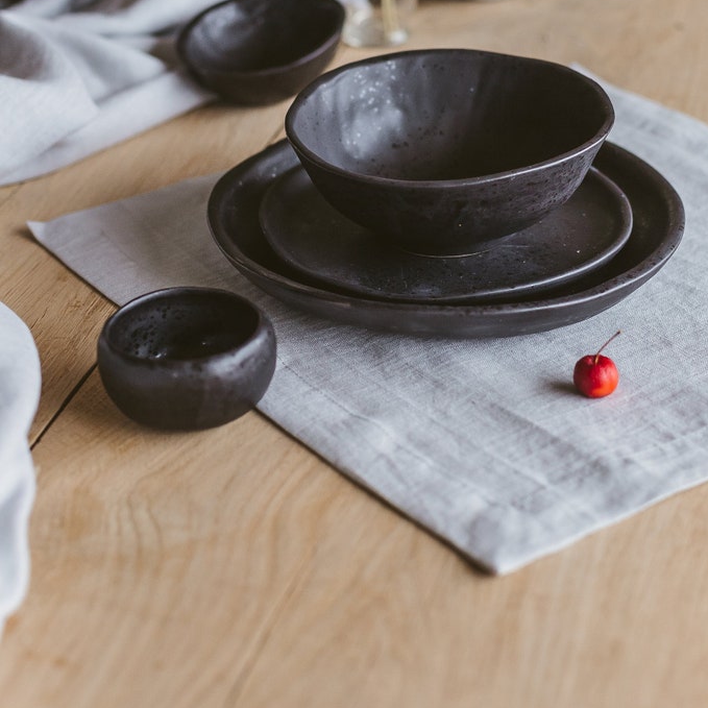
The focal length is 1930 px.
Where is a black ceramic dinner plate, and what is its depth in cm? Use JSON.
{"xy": [454, 317], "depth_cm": 93.6}
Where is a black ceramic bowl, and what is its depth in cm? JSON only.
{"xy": [449, 144], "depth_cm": 106.9}
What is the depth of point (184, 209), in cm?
111.0
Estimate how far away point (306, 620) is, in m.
0.824
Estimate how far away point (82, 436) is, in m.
0.923
